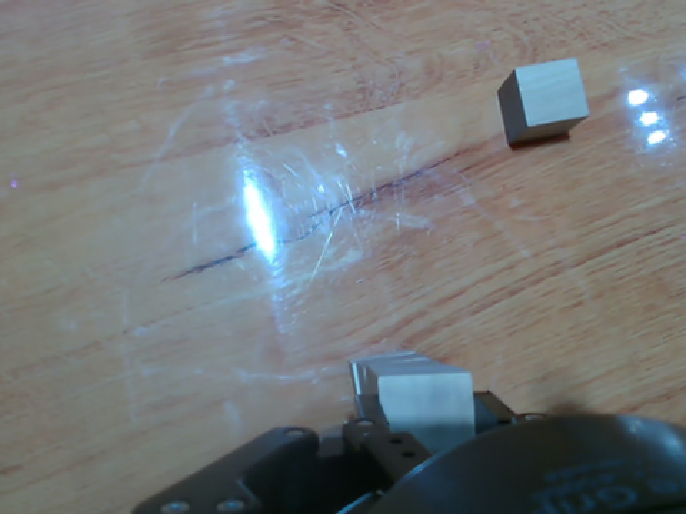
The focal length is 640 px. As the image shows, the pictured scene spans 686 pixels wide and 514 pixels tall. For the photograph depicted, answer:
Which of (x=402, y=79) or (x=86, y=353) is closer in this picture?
(x=86, y=353)

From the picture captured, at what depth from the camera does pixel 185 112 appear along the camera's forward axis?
329 millimetres

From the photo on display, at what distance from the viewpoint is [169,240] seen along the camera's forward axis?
1.060ft

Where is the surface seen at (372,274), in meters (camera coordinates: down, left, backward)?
(0.009, -0.015, -0.329)

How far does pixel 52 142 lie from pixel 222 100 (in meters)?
0.088

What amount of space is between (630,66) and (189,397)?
285 mm

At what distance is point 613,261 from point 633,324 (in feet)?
0.109

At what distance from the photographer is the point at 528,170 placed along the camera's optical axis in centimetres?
33.8

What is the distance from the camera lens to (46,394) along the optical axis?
1.025 feet

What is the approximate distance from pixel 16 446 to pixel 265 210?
0.167 meters

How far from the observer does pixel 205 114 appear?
33.0 centimetres

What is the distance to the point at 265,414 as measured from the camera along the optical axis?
319 mm

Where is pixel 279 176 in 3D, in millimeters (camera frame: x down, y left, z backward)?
(-41, 33, -330)

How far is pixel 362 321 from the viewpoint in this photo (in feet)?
1.070

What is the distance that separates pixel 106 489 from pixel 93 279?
0.103 metres

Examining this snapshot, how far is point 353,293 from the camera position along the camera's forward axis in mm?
327

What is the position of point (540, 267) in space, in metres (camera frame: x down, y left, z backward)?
(0.005, -0.101, -0.334)

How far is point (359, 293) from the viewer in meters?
0.327

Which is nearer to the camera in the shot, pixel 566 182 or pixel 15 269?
pixel 15 269

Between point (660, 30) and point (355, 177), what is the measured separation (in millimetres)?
180

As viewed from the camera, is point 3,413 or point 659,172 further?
point 659,172
